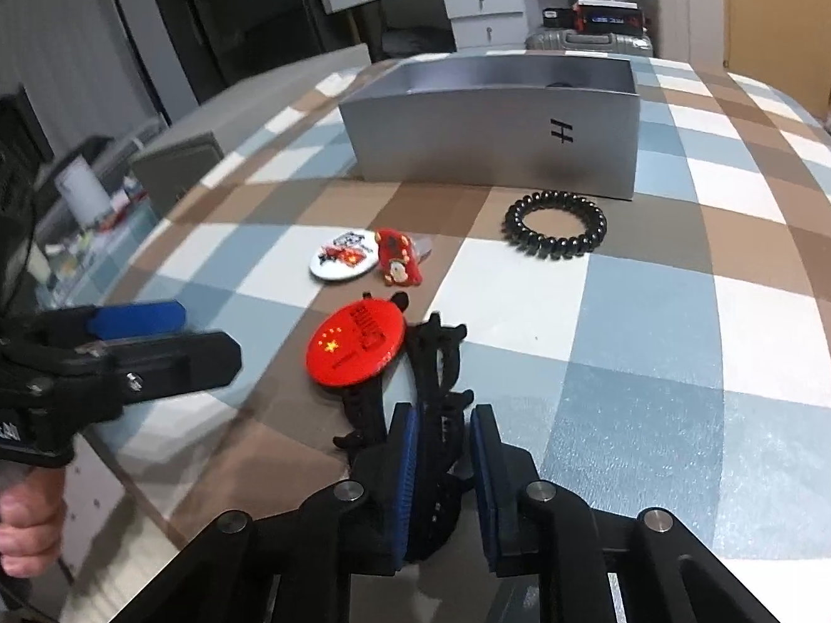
> In this image, is the red charm seen at 361,337 narrower than 8 cm?
yes
> what is distance between the grey box seen at 507,120 and the round white badge seen at 350,256
I need it in centimeters.
11.3
> Could you estimate how far the round white badge seen at 350,256 is from the camera in centimeters?
19.9
> Quick one: depth of the grey box seen at 507,120 in centimeters?
19.0
